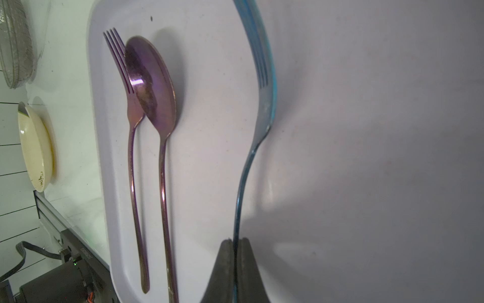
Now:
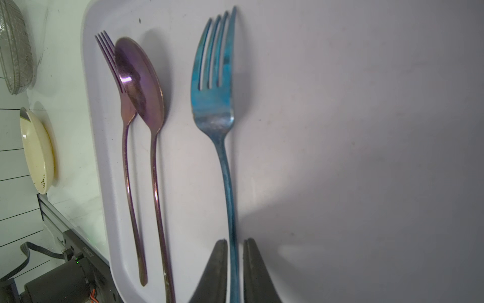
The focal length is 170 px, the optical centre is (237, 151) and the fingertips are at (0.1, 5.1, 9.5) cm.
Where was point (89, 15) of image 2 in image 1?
[96, 10]
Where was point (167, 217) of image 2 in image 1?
[174, 226]
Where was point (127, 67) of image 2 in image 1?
[137, 68]
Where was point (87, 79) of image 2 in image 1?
[92, 77]
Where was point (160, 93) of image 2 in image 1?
[173, 96]
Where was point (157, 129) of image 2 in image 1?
[166, 134]
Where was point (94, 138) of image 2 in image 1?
[98, 139]
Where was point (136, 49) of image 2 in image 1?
[149, 49]
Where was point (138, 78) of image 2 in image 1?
[149, 79]
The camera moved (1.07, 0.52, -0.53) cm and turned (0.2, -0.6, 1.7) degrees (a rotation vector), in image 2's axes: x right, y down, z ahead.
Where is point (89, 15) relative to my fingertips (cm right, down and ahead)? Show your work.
In image 1: (96, 10)
Lens distortion: small
With the camera's turn undone = (96, 10) rotated by (-0.2, 0.6, -1.7) degrees = (95, 16)
Disparity in x = 95 - 89 = 6 px, too small to triangulate
Estimated depth ~ 14.7 cm
Right of the camera ~ -12.9 cm
Down from the camera ~ -11.0 cm
From the fingertips = (right, down, depth) - fingertips = (-12.9, -11.0, 14.7) - (0.1, 5.1, 9.5) = (-13.0, -16.1, 5.2) cm
Would the fingertips close on that exact spot? no
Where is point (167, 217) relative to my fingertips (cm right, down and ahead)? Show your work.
In image 1: (174, 226)
Lens distortion: small
With the camera's turn undone = (174, 226) rotated by (-0.2, 0.6, -1.7) degrees = (178, 228)
Disparity in x = 178 - 167 = 11 px
Pixels from centre = 178 - 237 = -59 px
Depth = (focal length * move right - pixels from centre * move ahead) / disparity = (170 * 1.07 - (-59) * (-0.53)) / 11 = (181.9 - 31.27) / 11 = 150.63 / 11 = 13.7 cm
Right of the camera ~ -5.6 cm
Down from the camera ~ 5.0 cm
From the fingertips = (right, down, depth) - fingertips = (-5.6, 5.0, 13.7) - (0.1, 5.1, 9.5) = (-5.7, -0.1, 4.2) cm
Would the fingertips close on that exact spot? no
